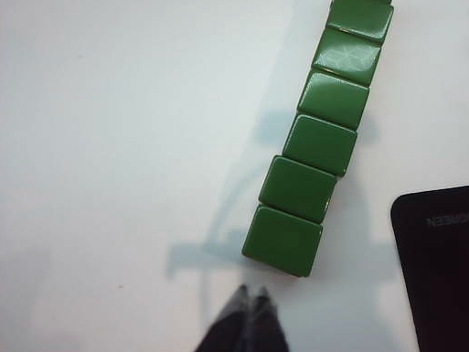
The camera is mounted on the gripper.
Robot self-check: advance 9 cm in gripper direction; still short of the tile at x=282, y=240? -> Yes
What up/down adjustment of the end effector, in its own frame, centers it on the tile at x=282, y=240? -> Down 10.0 cm
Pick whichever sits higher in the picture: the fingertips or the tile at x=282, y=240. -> The tile at x=282, y=240
